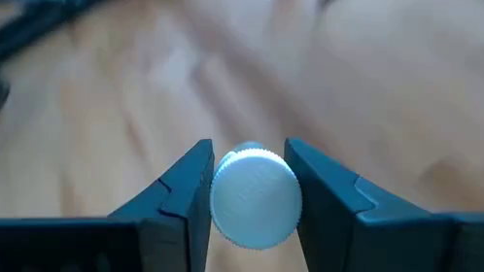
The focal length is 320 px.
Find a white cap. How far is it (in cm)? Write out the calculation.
Pixel: (256, 195)
Opposite edges: (256, 149), (256, 249)
Span in pixels = 249 - 149 = 100 px
Real span ≈ 2.7 cm
Depth = focal length * real span / span in pixels = 320 * 2.7 / 100 = 8.6 cm
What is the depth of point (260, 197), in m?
0.09
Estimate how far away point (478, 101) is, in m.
0.31
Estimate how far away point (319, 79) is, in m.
0.36
